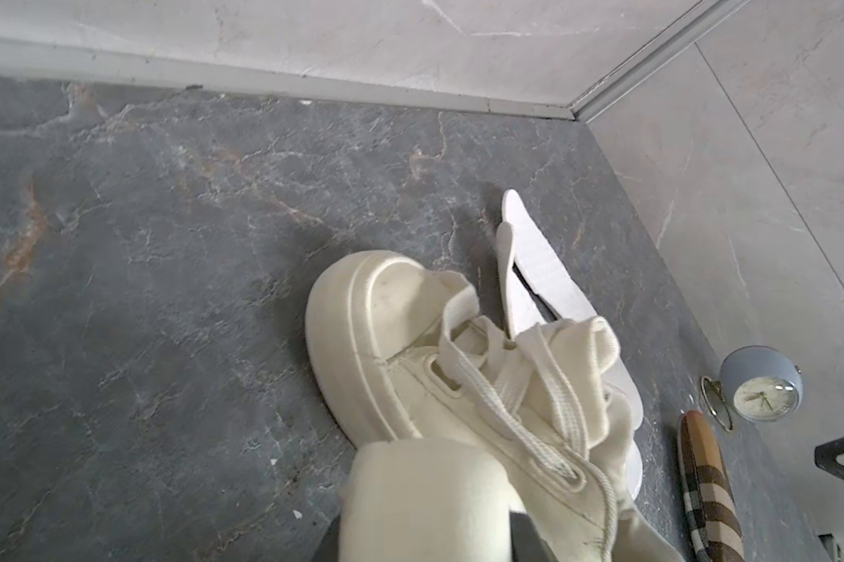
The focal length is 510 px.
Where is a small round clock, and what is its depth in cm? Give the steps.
Position in the image: (757, 389)
Edge pixels: (742, 347), (761, 422)
Apparent span = √((761 − 742)² + (422 − 347)²) = 77 px
Actual span ≈ 9.2 cm
Depth = focal length × actual span / apparent span = 510 × 9.2 / 77 = 60.9 cm
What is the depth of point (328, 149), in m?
0.351
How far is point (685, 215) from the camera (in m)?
0.817
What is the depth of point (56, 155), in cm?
22.2
